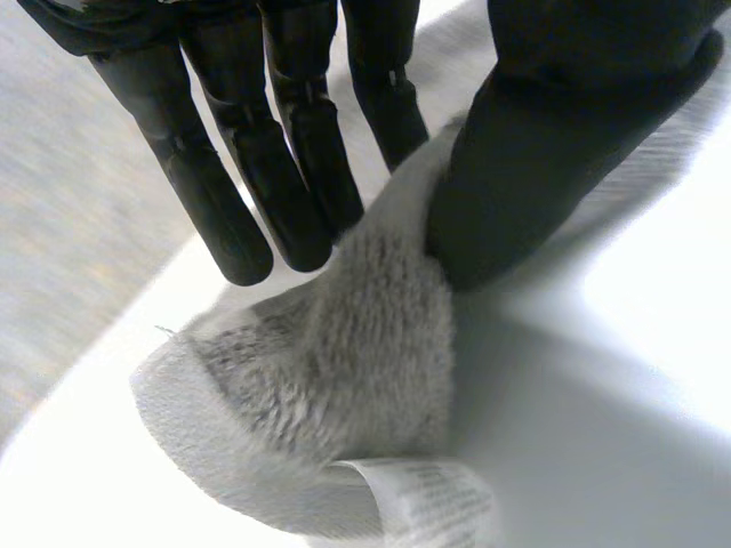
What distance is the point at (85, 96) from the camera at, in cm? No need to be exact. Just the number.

57

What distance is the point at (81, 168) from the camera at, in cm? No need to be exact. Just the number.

58

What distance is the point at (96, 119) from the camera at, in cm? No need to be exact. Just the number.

58

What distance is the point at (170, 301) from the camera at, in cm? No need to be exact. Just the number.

56

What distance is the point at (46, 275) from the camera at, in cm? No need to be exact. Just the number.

58

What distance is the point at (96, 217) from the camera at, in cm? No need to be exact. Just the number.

59

